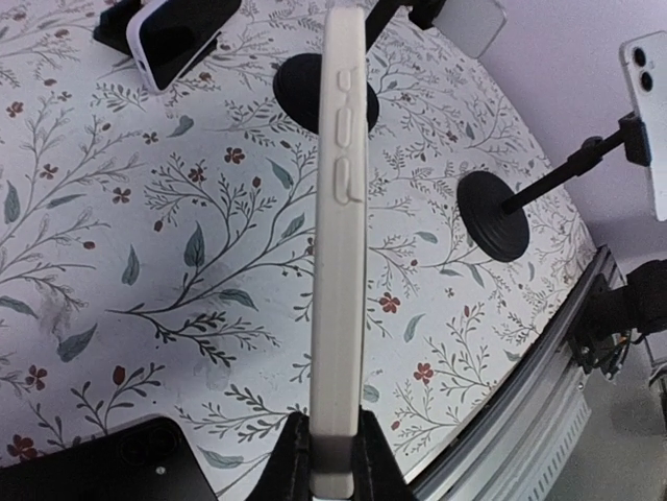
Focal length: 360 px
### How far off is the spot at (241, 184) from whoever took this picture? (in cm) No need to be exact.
about 26 centimetres

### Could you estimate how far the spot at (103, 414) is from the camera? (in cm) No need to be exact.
about 16 centimetres

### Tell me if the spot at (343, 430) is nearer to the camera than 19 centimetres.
yes

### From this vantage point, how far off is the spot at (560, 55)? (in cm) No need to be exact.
about 49 centimetres

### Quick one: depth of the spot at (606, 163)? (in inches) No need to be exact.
about 20 inches

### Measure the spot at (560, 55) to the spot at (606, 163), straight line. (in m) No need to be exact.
about 0.21 metres

